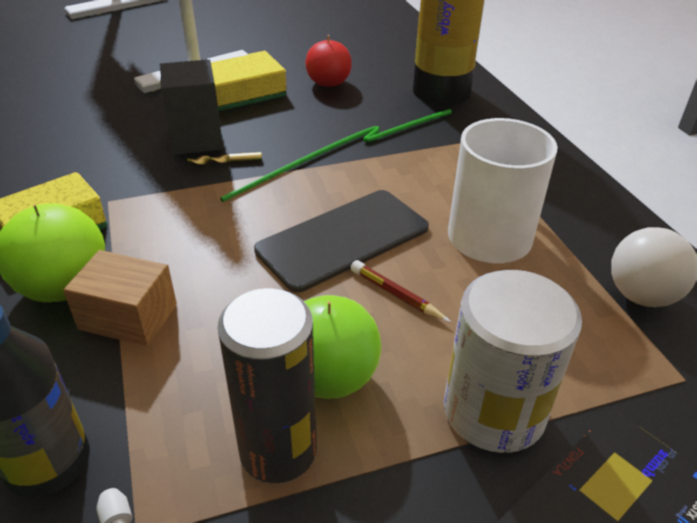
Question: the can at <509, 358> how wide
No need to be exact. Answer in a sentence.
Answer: The can at <509, 358> has a width of 3 inches.

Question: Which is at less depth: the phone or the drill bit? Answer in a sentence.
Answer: The nearer to the camera, of the phone and the drill bit, is the phone.

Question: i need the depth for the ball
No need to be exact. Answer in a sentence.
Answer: Along the camera's viewing axis, the ball is 21 inches out.

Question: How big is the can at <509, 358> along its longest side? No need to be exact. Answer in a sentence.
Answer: The physical length of the can at <509, 358> comes to roughly 5 inches.

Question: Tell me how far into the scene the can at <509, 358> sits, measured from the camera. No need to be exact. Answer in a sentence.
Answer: Relative to the camera, the can at <509, 358> sits at a depth of 15 inches.

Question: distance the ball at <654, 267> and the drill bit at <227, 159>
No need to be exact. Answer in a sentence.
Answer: The Euclidean distance from the ball at <654, 267> to the drill bit at <227, 159> measures 17 inches.

